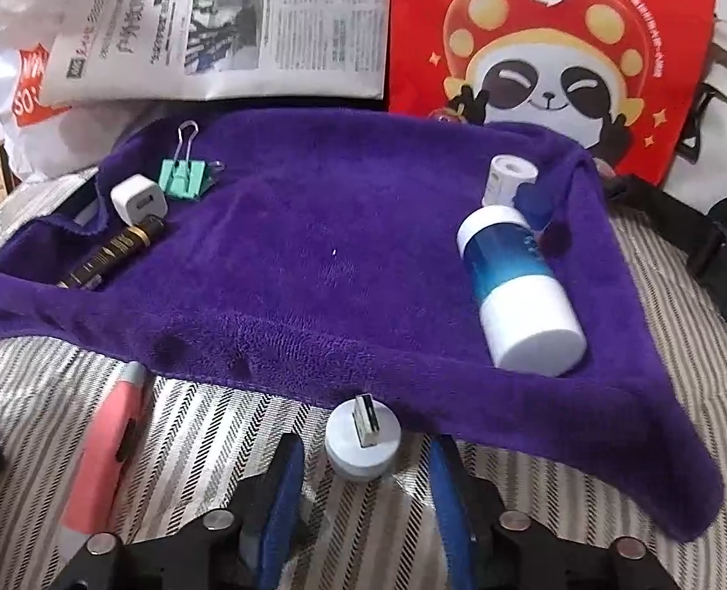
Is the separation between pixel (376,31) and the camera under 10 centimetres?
No
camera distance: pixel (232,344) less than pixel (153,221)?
Yes
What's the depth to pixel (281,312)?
17.2 centimetres
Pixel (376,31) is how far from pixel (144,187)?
18.9 centimetres
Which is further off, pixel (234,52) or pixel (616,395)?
Pixel (234,52)
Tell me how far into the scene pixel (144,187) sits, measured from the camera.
21.4 centimetres
